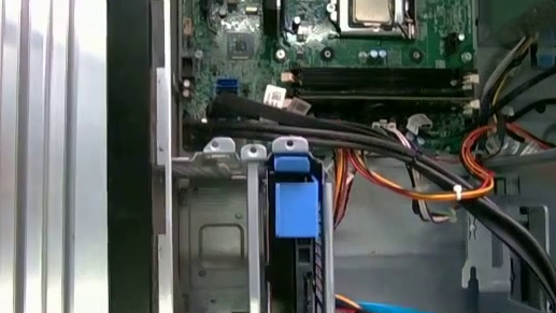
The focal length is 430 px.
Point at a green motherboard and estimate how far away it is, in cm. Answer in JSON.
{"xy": [227, 43], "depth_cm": 34.5}
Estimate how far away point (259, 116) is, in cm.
27.8
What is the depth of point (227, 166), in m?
0.256
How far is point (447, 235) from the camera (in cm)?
37.0
